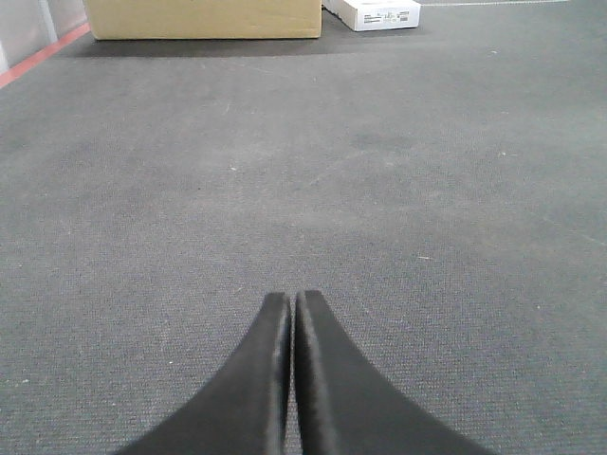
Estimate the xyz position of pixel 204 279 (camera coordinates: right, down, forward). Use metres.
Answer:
(-0.064, 0.053, 0.340)

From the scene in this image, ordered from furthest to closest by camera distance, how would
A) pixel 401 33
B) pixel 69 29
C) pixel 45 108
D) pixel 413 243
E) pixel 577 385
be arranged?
pixel 69 29 > pixel 401 33 > pixel 45 108 > pixel 413 243 > pixel 577 385

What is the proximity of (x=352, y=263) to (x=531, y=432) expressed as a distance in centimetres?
15.3

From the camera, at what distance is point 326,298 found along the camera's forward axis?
32.1 cm

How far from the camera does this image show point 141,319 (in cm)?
30.8

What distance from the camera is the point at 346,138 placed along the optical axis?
1.764 feet

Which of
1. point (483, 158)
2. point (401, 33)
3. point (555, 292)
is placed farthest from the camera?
point (401, 33)

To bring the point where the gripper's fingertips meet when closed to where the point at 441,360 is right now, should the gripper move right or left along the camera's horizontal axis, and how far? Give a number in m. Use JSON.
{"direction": "right", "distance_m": 0.087}

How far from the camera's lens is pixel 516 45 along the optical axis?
0.867 meters

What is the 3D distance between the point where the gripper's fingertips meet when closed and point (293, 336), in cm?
1.7

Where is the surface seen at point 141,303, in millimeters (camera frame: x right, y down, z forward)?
(-102, 66, 320)

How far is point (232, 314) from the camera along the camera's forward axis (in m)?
0.311

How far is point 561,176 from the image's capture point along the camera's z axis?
452 mm

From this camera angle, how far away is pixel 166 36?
37.25 inches

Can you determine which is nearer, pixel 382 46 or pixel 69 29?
pixel 382 46

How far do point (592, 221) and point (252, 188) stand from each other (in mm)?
292

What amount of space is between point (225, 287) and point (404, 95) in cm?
43.8

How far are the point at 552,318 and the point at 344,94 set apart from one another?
0.442 m

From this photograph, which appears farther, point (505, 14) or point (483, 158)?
point (505, 14)

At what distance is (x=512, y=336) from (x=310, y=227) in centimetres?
16.9

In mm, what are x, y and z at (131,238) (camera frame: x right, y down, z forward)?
(-131, 26, 383)

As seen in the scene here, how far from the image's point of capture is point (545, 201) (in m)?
0.416

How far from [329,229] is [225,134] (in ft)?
0.756

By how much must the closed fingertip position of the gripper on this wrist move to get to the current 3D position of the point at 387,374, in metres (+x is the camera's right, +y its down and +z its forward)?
(0.054, 0.066, 0.148)

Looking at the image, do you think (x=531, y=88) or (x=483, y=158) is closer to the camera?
(x=483, y=158)

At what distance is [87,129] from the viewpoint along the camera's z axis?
0.576 m

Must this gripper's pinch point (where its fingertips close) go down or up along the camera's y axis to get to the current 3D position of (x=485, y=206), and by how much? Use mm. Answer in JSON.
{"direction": "up", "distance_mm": 30}
